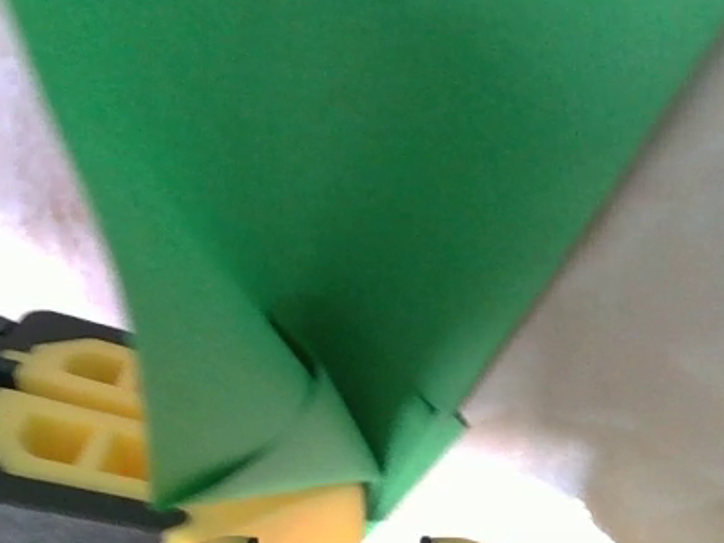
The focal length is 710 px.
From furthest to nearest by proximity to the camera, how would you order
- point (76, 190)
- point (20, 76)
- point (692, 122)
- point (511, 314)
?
1. point (20, 76)
2. point (76, 190)
3. point (511, 314)
4. point (692, 122)

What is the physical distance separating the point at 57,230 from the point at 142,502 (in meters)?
0.145

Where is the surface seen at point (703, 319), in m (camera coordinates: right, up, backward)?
(0.040, -0.006, -0.084)

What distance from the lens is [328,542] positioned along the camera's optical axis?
0.115m

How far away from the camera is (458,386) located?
11.1cm

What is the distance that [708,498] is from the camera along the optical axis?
0.086 metres

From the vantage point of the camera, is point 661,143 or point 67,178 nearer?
point 661,143

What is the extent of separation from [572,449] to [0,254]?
0.231m

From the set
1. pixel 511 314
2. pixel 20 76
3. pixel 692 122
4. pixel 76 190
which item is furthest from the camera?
pixel 20 76

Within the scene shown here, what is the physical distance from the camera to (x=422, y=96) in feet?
0.332

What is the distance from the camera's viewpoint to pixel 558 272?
0.097 meters

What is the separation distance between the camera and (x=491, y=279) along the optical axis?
0.103m

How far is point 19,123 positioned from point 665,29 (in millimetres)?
210

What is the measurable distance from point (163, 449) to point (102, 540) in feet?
0.046

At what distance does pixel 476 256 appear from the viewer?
0.103 metres

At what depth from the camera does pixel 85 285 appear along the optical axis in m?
0.208

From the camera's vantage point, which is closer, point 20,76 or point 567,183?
point 567,183

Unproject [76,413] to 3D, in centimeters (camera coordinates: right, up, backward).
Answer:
(-4.5, -2.3, -11.0)

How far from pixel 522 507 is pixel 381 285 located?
0.132 feet

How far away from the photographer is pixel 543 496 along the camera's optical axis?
0.103 m

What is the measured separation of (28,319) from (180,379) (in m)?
0.052

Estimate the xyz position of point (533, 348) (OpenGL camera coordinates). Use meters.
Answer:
(0.024, -0.011, -0.102)

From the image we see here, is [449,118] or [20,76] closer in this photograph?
[449,118]
